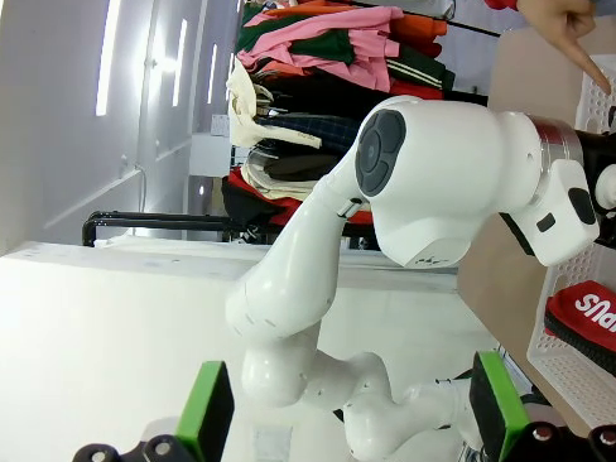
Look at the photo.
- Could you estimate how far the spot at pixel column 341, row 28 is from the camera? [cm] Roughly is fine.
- 171 cm
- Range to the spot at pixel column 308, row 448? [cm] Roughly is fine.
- 198 cm
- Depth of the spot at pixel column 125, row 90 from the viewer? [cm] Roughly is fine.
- 343 cm
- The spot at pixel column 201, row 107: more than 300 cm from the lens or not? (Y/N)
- Y
